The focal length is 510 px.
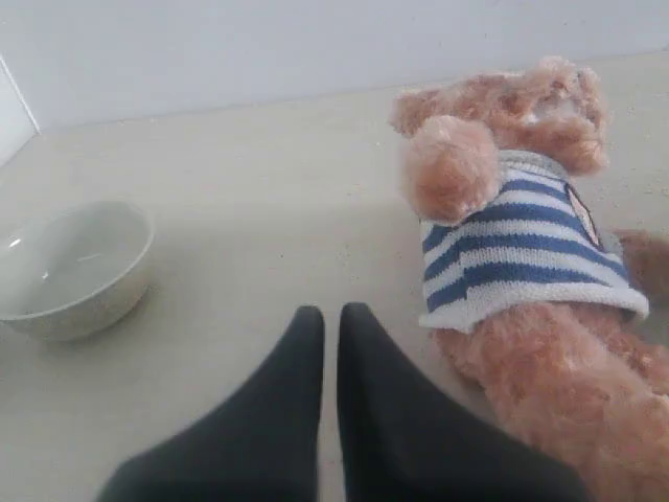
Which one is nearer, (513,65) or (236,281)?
(236,281)

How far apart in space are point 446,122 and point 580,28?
1.832ft

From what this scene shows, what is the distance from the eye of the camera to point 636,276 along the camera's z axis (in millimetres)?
319

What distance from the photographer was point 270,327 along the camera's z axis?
1.185 ft

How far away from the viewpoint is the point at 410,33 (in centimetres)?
67.4

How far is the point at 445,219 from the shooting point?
0.232m

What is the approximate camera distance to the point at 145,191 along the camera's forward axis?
56.4cm

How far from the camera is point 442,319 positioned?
0.258 meters

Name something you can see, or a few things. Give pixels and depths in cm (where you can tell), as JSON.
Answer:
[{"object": "pale bowl", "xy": [73, 274], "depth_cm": 42.9}, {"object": "table", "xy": [251, 178], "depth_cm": 55.2}, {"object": "teddy bear", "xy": [523, 246]}]

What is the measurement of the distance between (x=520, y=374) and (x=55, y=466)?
26.2 cm

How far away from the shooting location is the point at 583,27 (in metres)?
0.668

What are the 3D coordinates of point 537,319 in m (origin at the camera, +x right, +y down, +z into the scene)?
(0.089, 0.040, 0.226)

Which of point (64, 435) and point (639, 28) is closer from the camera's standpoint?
point (64, 435)

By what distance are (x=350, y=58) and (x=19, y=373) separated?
0.527 m

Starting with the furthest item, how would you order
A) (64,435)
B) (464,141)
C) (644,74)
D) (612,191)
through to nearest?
(644,74)
(612,191)
(64,435)
(464,141)

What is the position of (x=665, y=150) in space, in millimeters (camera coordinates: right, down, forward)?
(306, -71, 478)

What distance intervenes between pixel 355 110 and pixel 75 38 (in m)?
0.380

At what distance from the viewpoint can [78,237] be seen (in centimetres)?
44.0
